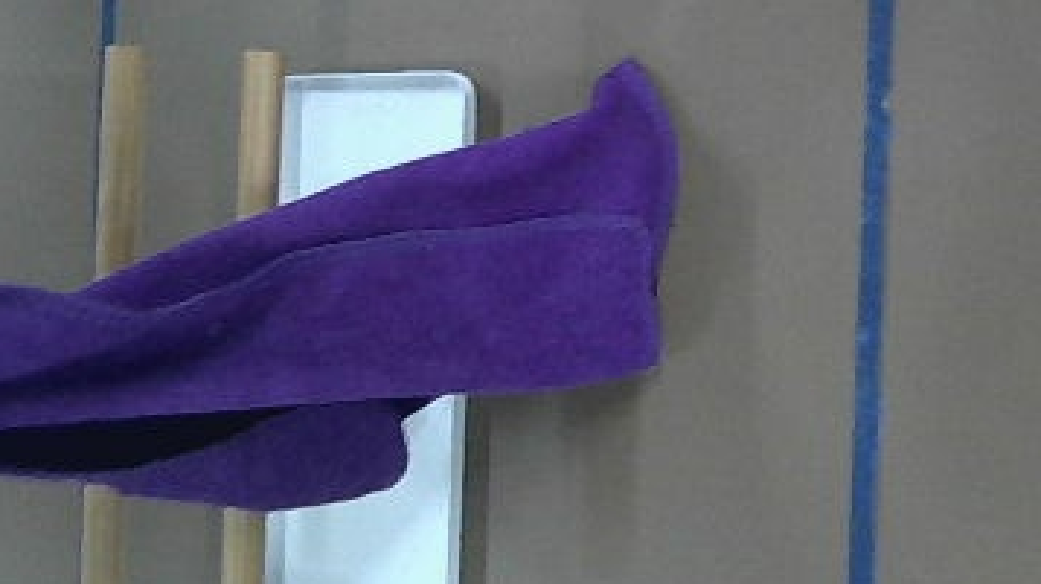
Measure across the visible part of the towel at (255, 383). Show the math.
Actual size ~ 10.6 cm
Endpoints: (212, 230), (291, 507)
Size in pixels = sqrt((291 - 212)**2 + (507 - 230)**2) = 288 px
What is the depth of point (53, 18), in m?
0.714
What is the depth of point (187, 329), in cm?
43.5
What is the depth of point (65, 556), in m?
0.692
